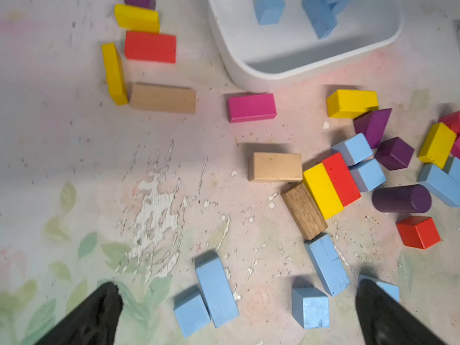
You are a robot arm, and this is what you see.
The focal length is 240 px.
Query: Were the blue brick near 329,268 and the pink brick near 252,107 swapped, would the camera then see the pink brick near 252,107 to the right or left of the blue brick near 329,268?
Result: right
Query: Going left to right through the image, is the pink brick near 252,107 the first of the blue brick near 329,268 and the pink brick near 252,107 you would count?
Result: yes
